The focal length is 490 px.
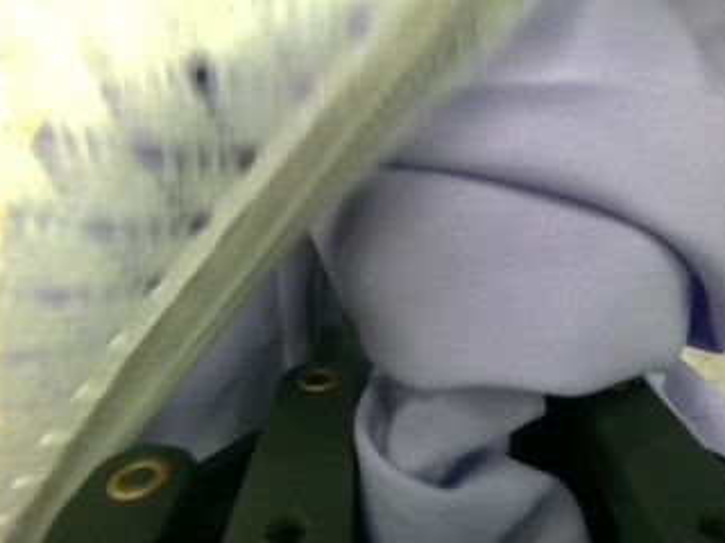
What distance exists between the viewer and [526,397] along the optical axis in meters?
0.067

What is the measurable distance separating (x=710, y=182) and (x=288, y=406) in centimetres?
6.3

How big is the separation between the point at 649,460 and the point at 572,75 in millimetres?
47

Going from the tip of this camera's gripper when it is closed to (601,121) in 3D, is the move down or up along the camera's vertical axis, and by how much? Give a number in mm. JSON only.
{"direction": "up", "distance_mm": 25}

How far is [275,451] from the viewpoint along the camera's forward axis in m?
0.061

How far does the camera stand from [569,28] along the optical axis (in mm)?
58

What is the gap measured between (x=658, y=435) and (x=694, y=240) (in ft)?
0.083

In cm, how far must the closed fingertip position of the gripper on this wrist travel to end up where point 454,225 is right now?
5.1

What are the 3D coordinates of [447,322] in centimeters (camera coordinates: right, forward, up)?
(1.1, 6.5, -0.7)

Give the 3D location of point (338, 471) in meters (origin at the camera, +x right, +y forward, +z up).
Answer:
(-0.003, 0.058, -0.024)

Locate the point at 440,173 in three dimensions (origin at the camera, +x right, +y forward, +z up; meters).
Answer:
(0.010, 0.063, 0.013)

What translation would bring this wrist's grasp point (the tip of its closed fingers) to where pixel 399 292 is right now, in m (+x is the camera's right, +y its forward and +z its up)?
(-0.011, -0.045, 0.004)

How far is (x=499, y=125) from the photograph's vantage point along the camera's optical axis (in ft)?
0.194

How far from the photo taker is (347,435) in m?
0.064

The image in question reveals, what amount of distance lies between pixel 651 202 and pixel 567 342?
0.80 inches

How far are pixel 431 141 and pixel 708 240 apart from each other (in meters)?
0.037

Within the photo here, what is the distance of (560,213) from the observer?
0.060 meters

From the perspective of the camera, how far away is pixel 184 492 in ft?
0.196

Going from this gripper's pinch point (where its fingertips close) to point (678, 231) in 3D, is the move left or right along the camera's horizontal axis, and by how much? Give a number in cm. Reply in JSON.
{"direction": "right", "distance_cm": 2.4}

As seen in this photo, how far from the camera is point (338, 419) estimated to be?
2.63 inches

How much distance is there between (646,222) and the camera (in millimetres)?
60
